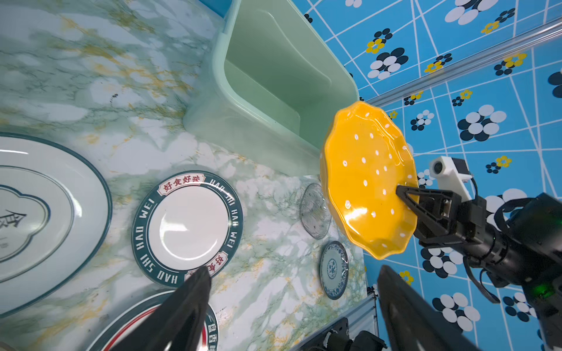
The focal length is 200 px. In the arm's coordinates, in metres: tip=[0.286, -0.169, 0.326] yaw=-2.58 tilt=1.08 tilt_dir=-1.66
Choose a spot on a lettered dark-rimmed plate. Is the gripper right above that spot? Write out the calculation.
Lettered dark-rimmed plate: at (188, 217)
Where the gripper would land: (134, 247)
Gap right in the picture ≈ 0.071 m
Gap up in the picture ≈ 0.044 m
Picture right, in the arm's axes = (cos(yaw), sin(yaw)) = (cos(-2.58), sin(-2.58)) = (-0.846, -0.533)
Picture up, in the arm's axes = (-sin(yaw), cos(yaw)) = (0.533, -0.846)
Move = gap right · picture right + gap up · picture up = 0.071 · (-0.846, -0.533) + 0.044 · (0.533, -0.846) = (-0.037, -0.075) m
Target = tip + move = (0.286, -0.169) + (-0.037, -0.075) = (0.249, -0.244) m
Length of the move = √((-0.037)² + (-0.075)²) = 0.084 m
Lined up (within 0.02 m)? 0.084 ≥ 0.02, so no
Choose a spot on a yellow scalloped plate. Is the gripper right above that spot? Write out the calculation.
Yellow scalloped plate: at (366, 156)
Where the gripper would land: (134, 247)
Gap right in the picture ≈ 0.200 m
Gap up in the picture ≈ 0.120 m
Picture right, in the arm's axes = (cos(yaw), sin(yaw)) = (cos(-2.58), sin(-2.58)) = (-0.846, -0.533)
Picture up, in the arm's axes = (-sin(yaw), cos(yaw)) = (0.533, -0.846)
Move = gap right · picture right + gap up · picture up = 0.200 · (-0.846, -0.533) + 0.120 · (0.533, -0.846) = (-0.105, -0.208) m
Target = tip + move = (0.286, -0.169) + (-0.105, -0.208) = (0.181, -0.377) m
Length of the move = √((-0.105)² + (-0.208)²) = 0.233 m
Lined up (within 0.02 m)? 0.233 ≥ 0.02, so no
